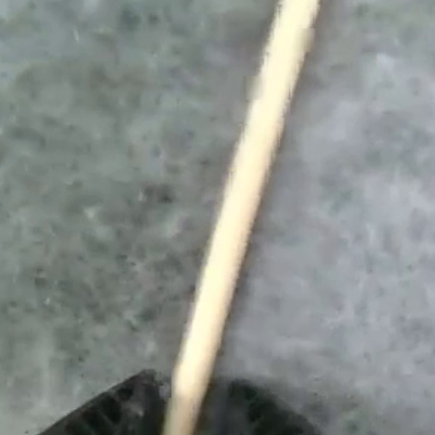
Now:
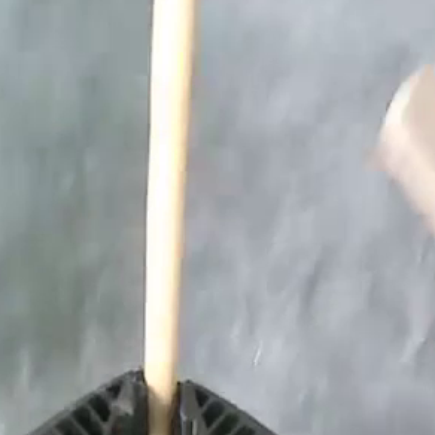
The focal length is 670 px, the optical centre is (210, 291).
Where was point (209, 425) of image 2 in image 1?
on the gripper
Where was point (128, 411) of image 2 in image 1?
on the gripper
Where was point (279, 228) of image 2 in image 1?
out of view
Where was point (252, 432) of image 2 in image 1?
on the gripper
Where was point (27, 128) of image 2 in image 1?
out of view
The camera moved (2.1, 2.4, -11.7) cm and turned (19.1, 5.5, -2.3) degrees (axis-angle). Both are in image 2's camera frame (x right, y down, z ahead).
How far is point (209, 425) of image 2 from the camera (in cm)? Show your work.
In image 1: it moves with the camera, so can't triangulate
Depth: about 12.0 cm
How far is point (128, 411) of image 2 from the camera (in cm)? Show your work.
In image 1: it moves with the camera, so can't triangulate
Depth: about 11.7 cm
